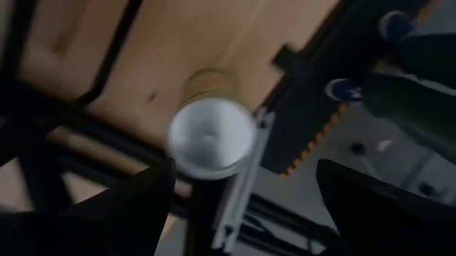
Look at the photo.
Checking: how far is the can near (x=212, y=126) from my camera right now?
A: 7.6 centimeters B: 25.7 centimeters C: 17.1 centimeters D: 11.4 centimeters
Answer:
C
For my lab report, what is the width of the can near (x=212, y=126)?
A: 2.0 centimeters B: 3.5 centimeters C: 6.3 centimeters D: 1.1 centimeters
Answer:
C
